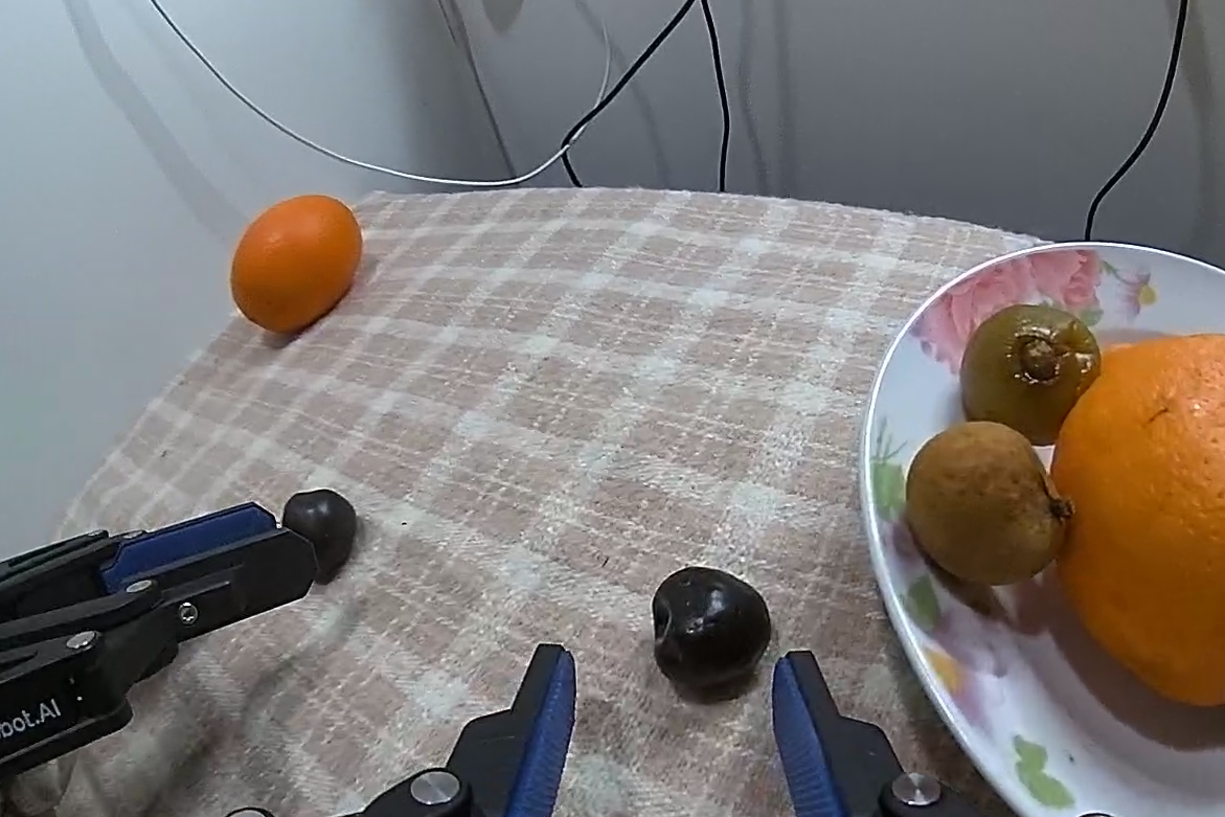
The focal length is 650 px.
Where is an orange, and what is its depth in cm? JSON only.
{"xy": [297, 251], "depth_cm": 25.0}
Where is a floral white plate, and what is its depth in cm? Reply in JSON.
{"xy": [1093, 761], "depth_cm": 8.7}
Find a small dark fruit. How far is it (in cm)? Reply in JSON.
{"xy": [710, 615], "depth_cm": 12.5}
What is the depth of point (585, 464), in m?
0.180
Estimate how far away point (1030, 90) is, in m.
0.268
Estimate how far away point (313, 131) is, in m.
0.336
